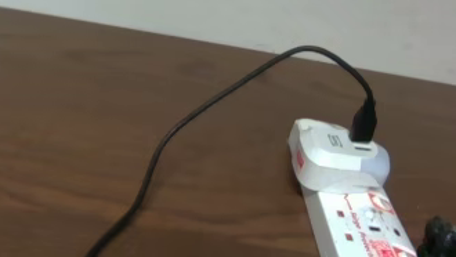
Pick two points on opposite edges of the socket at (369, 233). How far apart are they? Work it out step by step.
Real size ≈ 6.4 cm
Edge pixels: (317, 249), (401, 224)
Apparent size = √((401 − 317)² + (249 − 224)²) = 88 px
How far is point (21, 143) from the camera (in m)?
0.374
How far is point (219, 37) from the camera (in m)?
0.620
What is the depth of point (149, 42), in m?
0.588
